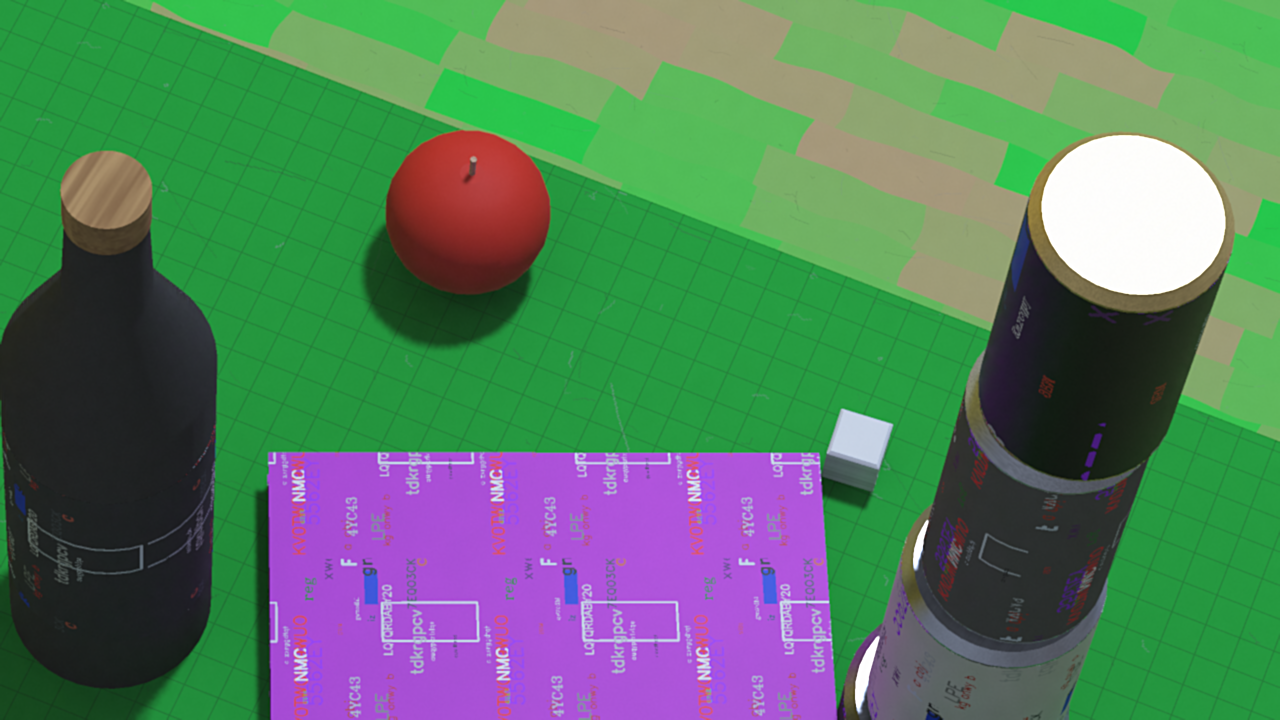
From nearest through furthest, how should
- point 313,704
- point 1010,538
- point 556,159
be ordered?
1. point 1010,538
2. point 313,704
3. point 556,159

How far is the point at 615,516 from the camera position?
79.30 inches

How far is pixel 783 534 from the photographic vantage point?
6.616 ft

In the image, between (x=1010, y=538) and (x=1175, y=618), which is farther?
(x=1175, y=618)

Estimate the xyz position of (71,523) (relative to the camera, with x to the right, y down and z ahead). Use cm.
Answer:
(-20.1, 5.8, 186.8)

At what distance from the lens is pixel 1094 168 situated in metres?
1.670

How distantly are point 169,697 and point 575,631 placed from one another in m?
0.154

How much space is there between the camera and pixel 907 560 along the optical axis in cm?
187.5

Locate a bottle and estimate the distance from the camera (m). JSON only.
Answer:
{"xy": [109, 445], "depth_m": 1.818}

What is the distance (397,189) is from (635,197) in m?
0.110

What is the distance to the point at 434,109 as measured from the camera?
3.017 m

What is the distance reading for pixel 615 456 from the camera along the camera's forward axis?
2027 mm

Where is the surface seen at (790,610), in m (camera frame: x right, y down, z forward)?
(0.057, 0.095, 2.001)

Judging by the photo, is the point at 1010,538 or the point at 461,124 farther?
the point at 461,124

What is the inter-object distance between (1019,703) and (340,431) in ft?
1.020

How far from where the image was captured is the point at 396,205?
2045 mm

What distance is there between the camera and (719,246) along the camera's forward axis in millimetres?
2098

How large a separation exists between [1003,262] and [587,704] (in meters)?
1.064
